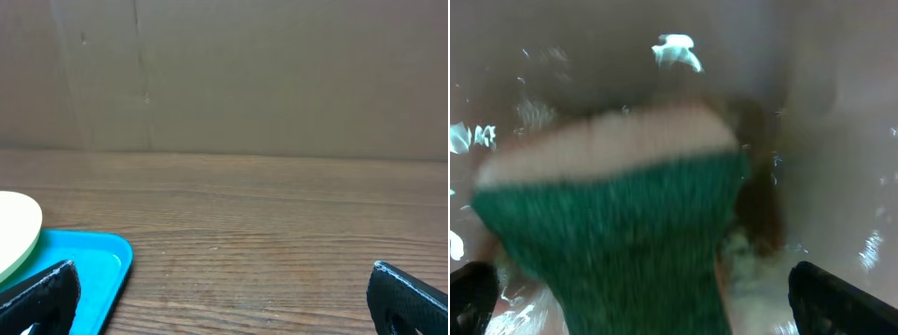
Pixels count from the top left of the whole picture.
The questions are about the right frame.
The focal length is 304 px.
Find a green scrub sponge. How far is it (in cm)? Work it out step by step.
Pixel: (615, 223)
Opposite edges: (481, 220), (731, 220)
Size in the image = 731 - 481 = 250 px
Real size ≈ 6.7 cm
Distance from the camera = focal length · real size / size in the image = 304 · 6.7 / 250 = 8.1 cm
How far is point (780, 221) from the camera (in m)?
0.10
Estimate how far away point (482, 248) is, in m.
0.09
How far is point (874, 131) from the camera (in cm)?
8.6
